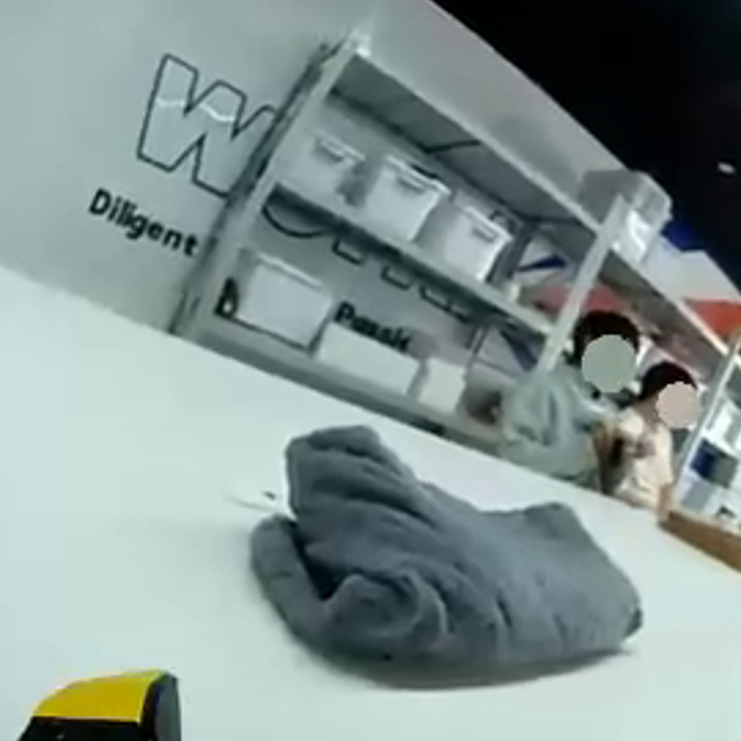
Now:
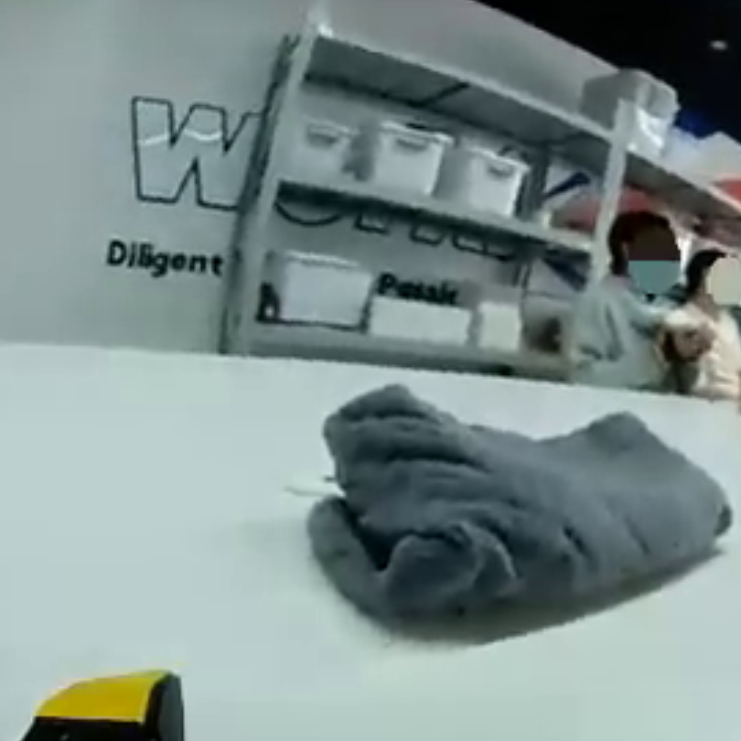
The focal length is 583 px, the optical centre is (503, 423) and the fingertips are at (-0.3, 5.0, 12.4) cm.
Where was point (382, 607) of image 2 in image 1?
[319, 638]
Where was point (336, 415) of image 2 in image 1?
[301, 440]
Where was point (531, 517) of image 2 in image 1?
[470, 582]
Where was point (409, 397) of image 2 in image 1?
[376, 441]
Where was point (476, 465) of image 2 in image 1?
[427, 521]
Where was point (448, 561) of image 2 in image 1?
[389, 607]
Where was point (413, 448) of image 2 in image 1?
[372, 491]
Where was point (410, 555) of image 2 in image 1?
[355, 594]
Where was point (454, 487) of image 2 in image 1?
[405, 537]
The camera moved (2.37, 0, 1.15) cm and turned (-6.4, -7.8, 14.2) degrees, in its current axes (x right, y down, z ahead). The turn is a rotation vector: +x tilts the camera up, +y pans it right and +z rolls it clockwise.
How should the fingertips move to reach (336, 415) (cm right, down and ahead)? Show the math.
In image 1: (301, 440)
Lens distortion: small
Without the rotation = (301, 440) rotated by (6.4, 7.8, -14.2) degrees = (388, 414)
Parallax in x = 388 - 336 = 52 px
Pixels from centre = 388 - 503 = -115 px
Depth = (focal length · move right - pixels from centre · move ahead) / parallax = (583 · 2.37 - (-115) · 1.15) / 52 = (1381.71 - (-132.25)) / 52 = 1513.96 / 52 = 29.1 cm
Right of the camera ≈ -8.6 cm
Down from the camera ≈ -0.4 cm
Offset = (right, down, depth) - fingertips = (-8.6, -0.4, 29.1) - (-0.3, 5.0, 12.4) = (-8.3, -5.4, 16.7) cm
Would closing now pinch that exact spot? no
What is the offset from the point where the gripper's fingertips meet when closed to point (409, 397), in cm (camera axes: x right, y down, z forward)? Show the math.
In image 1: (376, 441)
Lens distortion: small
Without the rotation = (376, 441) rotated by (6.4, 7.8, -14.2) degrees = (457, 397)
Parallax in x = 457 - 409 = 48 px
Pixels from centre = 457 - 503 = -46 px
Depth = (focal length · move right - pixels from centre · move ahead) / parallax = (583 · 2.37 - (-46) · 1.15) / 48 = (1381.71 - (-52.9)) / 48 = 1434.61 / 48 = 29.9 cm
Right of the camera = (x - centre x) · depth / focal length = (409 - 503) · 29.9 / 583 = -4.8 cm
Down from the camera = (y - centre y) · depth / focal length = (397 - 423) · 29.9 / 583 = -1.3 cm
Offset = (right, down, depth) - fingertips = (-4.8, -1.3, 29.9) - (-0.3, 5.0, 12.4) = (-4.5, -6.3, 17.5) cm
Would closing now pinch that exact spot? no
